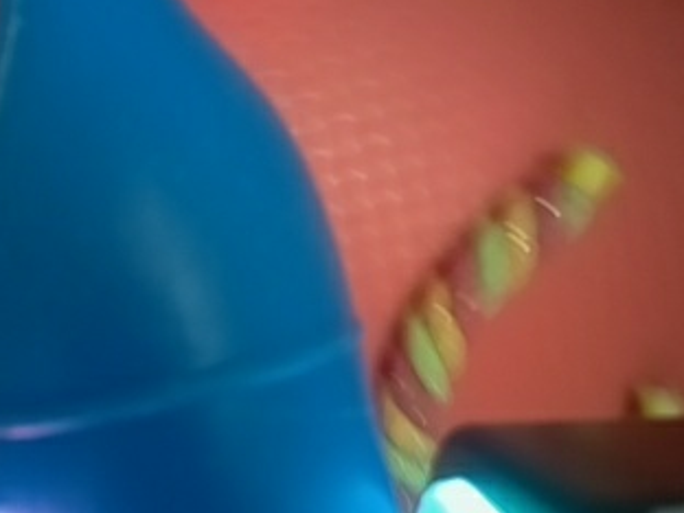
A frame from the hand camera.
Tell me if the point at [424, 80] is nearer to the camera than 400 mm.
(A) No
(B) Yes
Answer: (B) Yes
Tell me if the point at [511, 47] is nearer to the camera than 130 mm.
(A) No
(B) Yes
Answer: (A) No
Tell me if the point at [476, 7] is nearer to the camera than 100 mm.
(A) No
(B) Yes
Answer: (A) No
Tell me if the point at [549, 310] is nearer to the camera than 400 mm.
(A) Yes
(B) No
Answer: (A) Yes
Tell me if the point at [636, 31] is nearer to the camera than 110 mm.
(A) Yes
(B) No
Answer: (B) No
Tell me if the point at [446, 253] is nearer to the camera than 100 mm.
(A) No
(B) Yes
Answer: (A) No
